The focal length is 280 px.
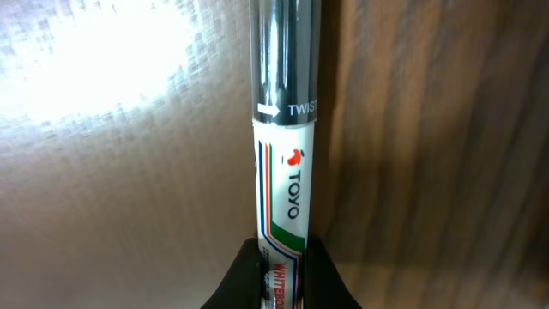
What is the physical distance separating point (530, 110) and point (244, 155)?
7.6 centimetres

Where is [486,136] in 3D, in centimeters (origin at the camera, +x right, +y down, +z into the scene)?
(5.6, -0.5, 7.4)

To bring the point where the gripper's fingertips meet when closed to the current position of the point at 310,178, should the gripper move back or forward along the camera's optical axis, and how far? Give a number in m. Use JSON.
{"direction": "back", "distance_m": 0.022}

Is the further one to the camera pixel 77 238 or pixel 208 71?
pixel 77 238

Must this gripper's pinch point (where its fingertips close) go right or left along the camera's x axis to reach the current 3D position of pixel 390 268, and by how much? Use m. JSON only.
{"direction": "right", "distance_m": 0.042}

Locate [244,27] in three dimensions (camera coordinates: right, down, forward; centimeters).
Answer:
(-0.8, -3.1, 6.7)

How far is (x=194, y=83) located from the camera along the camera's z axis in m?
0.07

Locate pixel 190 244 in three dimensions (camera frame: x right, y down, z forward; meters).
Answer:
(-0.032, 0.033, 0.103)

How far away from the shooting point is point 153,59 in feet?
0.24

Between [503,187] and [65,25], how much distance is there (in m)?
0.13

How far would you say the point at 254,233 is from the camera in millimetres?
98

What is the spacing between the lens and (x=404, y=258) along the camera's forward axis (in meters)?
0.10

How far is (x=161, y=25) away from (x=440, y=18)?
66mm

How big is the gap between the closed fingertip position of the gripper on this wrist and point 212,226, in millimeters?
24

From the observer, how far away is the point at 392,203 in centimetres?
8.6

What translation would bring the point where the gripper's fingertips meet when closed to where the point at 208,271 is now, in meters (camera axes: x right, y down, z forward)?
(-0.026, 0.012, 0.014)

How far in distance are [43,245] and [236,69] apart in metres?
0.11

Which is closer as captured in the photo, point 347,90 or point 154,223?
point 347,90

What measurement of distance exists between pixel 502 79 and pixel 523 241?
0.186 ft

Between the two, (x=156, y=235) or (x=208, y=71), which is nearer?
(x=208, y=71)

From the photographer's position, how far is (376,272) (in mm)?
101

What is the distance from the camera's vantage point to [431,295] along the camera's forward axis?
104 millimetres

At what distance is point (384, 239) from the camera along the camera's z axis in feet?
0.31

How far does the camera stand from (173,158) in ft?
0.28

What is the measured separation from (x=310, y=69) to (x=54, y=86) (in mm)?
73
